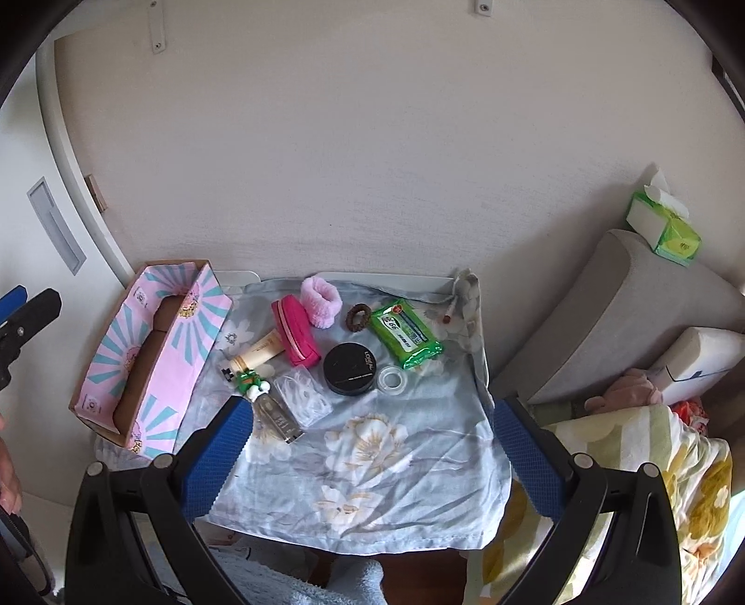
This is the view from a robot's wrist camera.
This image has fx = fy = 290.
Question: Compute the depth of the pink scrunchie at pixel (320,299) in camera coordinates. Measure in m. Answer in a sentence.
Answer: The z-distance from the camera to the pink scrunchie at pixel (320,299) is 0.403 m.

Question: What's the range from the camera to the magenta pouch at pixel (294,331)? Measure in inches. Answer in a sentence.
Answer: The estimated depth of the magenta pouch at pixel (294,331) from the camera is 14.2 in.

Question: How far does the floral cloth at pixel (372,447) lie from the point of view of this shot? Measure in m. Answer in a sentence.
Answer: In camera coordinates, the floral cloth at pixel (372,447) has a depth of 0.331 m.

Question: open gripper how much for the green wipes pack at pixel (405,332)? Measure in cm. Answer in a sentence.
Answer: The breadth of the green wipes pack at pixel (405,332) is about 6.7 cm.

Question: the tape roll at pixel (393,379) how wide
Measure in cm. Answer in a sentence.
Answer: The span of the tape roll at pixel (393,379) from edge to edge is 4.0 cm.

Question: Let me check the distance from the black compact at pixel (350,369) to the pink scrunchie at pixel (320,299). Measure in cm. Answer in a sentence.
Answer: In the real scene, the black compact at pixel (350,369) and the pink scrunchie at pixel (320,299) are separated by 10.9 cm, point to point.

